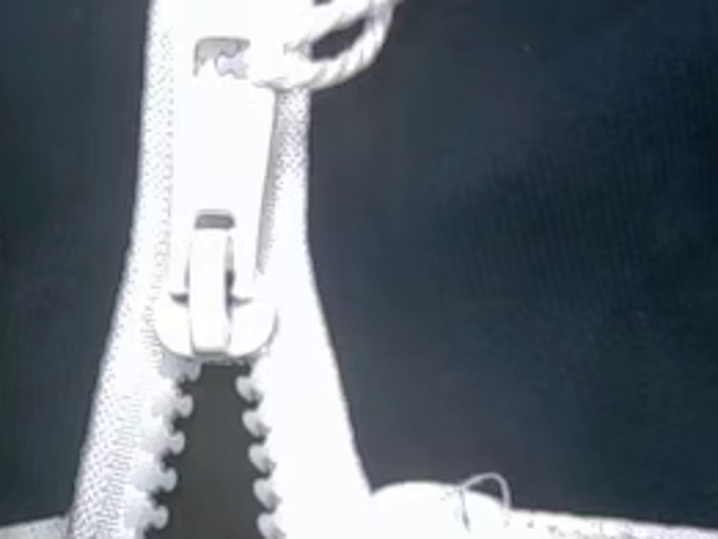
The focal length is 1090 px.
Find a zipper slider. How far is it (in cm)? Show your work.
Location: (210, 314)
Opposite edges: (214, 37), (214, 358)
Size in pixels = 358 − 37 = 321 px
Physical size ≈ 3.0 cm
Depth = focal length × physical size ÷ size in pixels = 1090 × 3.0 ÷ 321 = 10.2 cm
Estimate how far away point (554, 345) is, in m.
0.101
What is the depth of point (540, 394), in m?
0.100
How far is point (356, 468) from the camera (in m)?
0.095
